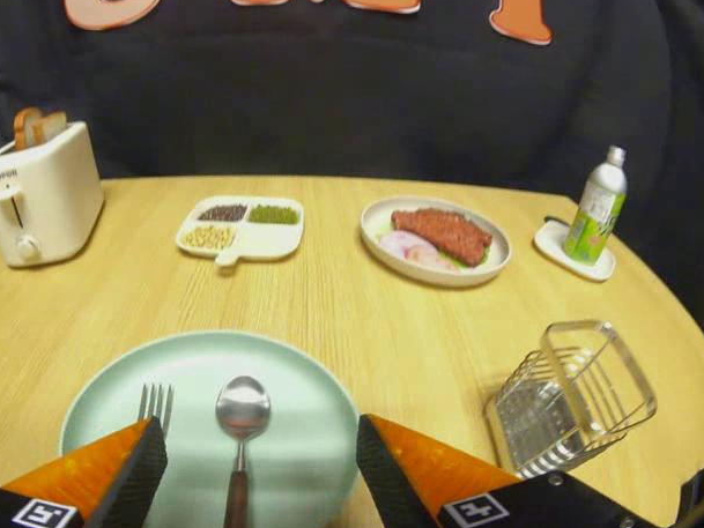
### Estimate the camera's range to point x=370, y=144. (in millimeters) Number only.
736

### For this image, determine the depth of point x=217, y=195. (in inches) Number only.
22

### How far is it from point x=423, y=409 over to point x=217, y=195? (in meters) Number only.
0.47

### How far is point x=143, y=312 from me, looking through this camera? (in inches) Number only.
13

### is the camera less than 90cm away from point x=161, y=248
Yes

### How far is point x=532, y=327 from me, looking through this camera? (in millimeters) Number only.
373

